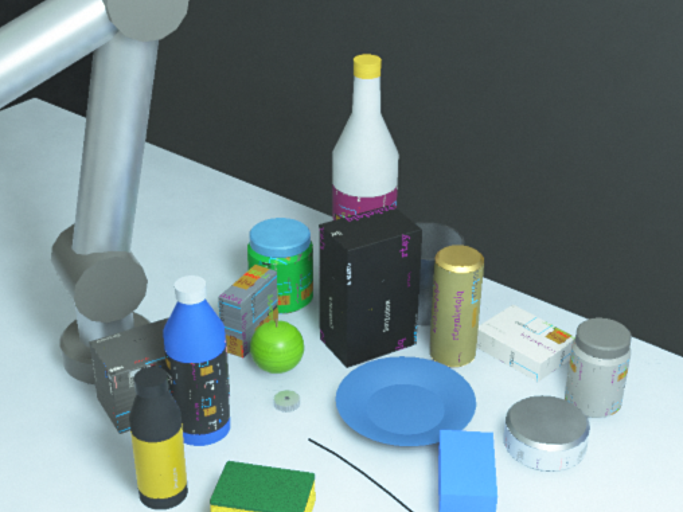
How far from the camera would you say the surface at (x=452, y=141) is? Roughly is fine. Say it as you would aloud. one hundred sixty-one centimetres
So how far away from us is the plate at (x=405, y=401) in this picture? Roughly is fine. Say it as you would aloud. one hundred eighteen centimetres
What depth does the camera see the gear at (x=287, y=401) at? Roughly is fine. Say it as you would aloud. one hundred seventeen centimetres
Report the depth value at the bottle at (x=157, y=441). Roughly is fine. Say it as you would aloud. one hundred centimetres
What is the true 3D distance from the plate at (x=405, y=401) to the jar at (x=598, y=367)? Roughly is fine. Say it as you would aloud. twenty-one centimetres
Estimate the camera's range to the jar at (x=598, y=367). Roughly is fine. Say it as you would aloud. one hundred twelve centimetres
